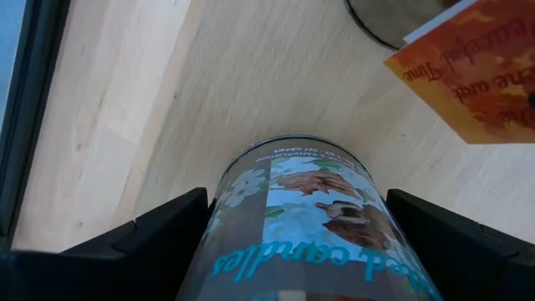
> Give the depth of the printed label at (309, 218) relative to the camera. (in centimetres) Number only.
6.7
